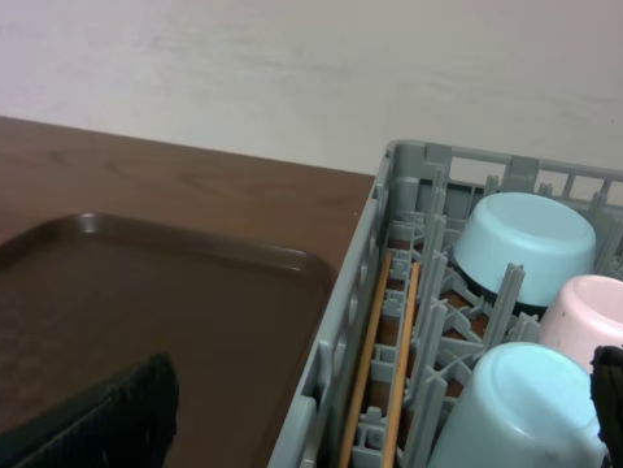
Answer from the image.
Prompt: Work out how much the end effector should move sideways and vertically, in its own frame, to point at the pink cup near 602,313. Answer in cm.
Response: Right 12 centimeters / down 6 centimeters

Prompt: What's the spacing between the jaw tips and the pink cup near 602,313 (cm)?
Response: Approx. 18 centimeters

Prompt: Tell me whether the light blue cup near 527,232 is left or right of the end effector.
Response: Right

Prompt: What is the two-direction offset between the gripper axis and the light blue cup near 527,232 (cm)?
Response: Right 11 centimeters / down 6 centimeters

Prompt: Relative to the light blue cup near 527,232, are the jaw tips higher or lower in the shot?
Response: Lower

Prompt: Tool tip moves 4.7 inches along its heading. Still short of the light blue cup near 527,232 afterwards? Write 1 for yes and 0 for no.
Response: 1

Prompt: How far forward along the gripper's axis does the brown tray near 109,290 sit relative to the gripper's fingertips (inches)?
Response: Approx. 9 inches

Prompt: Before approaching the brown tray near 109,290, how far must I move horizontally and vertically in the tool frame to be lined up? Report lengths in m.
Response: Left 0.22 meters / down 0.12 meters

